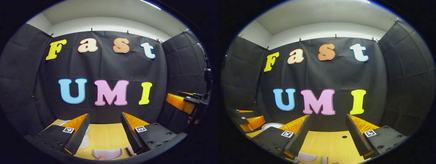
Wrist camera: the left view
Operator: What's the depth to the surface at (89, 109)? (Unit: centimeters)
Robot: 64.2 centimeters
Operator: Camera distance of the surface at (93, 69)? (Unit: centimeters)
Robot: 61.5 centimeters
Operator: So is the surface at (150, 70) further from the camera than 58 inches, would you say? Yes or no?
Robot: no
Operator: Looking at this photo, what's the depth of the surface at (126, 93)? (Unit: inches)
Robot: 25.6 inches
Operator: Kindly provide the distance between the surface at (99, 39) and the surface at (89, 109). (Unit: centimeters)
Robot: 78.5 centimeters
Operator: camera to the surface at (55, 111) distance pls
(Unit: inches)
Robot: 24.5 inches
